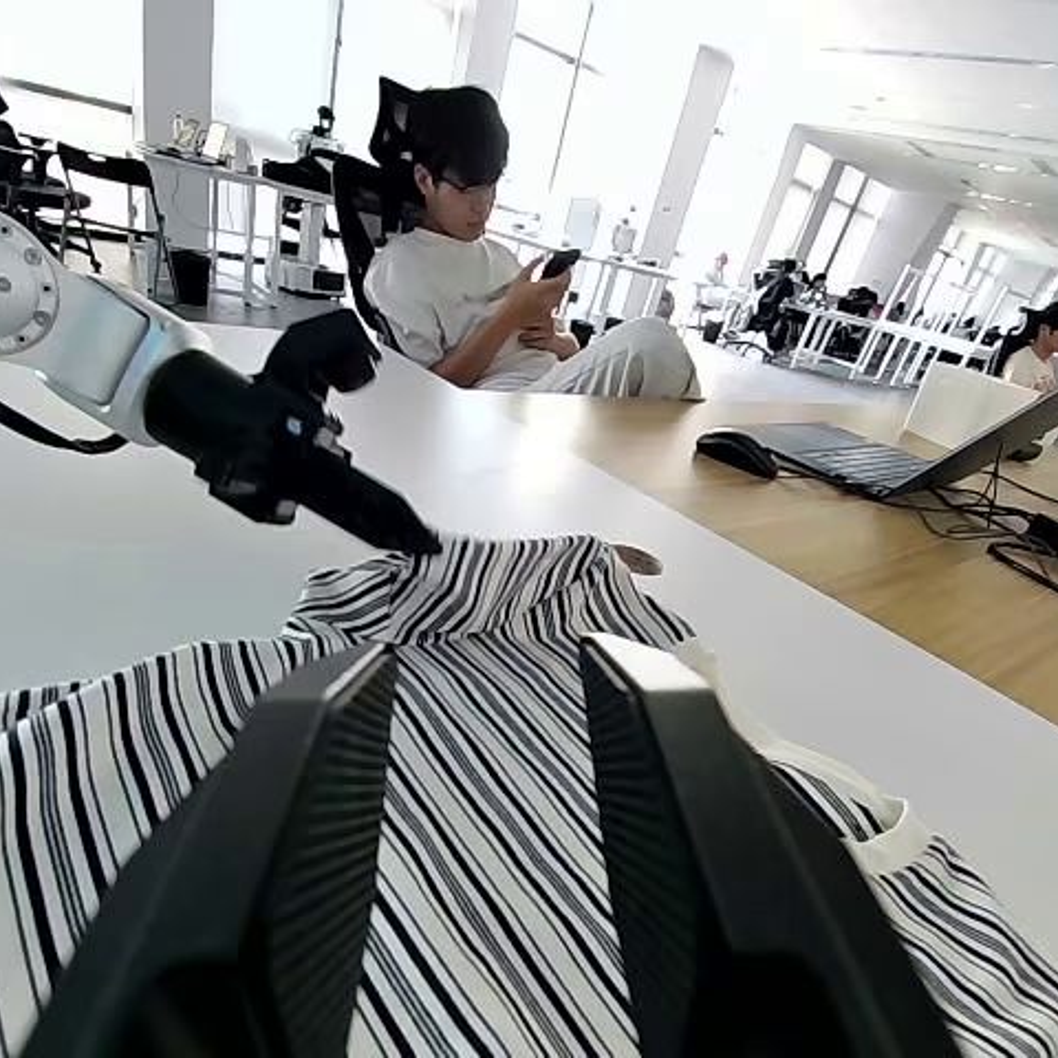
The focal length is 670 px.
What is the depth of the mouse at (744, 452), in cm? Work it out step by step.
Actual size ≈ 9.0 cm
Edges: (701, 436), (777, 465)
Size in the image = √((777 - 701)² + (465 - 436)²) = 81 px
Depth = focal length × actual size / size in the image = 670 × 9.0 / 81 = 74.4 cm
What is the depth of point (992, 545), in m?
0.690
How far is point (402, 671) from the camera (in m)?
0.307
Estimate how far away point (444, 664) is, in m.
0.321
